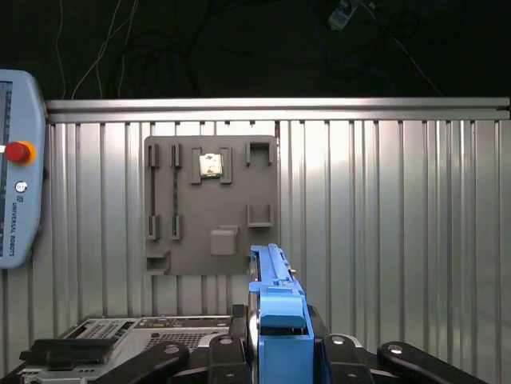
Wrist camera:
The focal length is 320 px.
Width of the grey holder plate at (211, 200) please.

Approximately 0.205 m.

